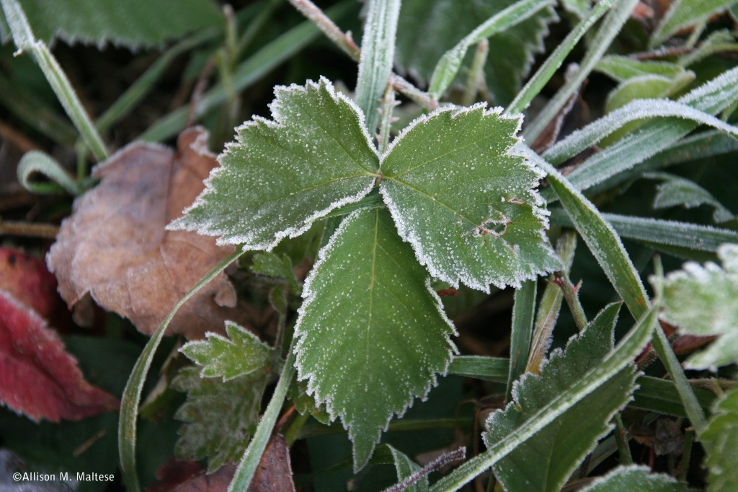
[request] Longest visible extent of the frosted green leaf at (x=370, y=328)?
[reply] 5.5 cm
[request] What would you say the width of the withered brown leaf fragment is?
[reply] 5.0 cm
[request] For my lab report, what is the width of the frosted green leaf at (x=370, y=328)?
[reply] 3.5 cm
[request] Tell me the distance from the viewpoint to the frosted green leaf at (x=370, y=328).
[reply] 15.9 cm
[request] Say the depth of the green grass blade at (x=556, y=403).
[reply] 14.8 cm
